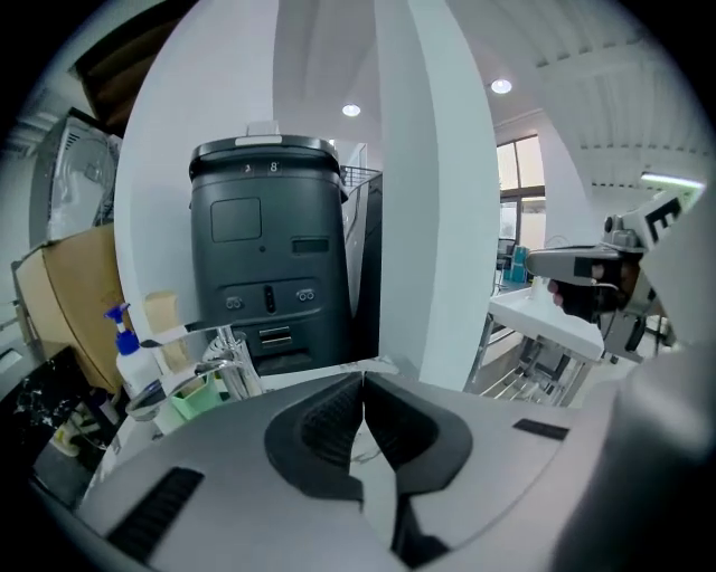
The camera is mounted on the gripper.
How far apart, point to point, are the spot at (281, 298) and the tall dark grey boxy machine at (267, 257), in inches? 5.4 inches
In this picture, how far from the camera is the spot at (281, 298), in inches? 20.3 inches
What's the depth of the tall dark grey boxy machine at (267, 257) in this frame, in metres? 0.475 metres
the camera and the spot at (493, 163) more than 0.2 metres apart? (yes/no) yes
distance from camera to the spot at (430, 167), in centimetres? 26.0 centimetres
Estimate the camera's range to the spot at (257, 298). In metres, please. 0.489 metres
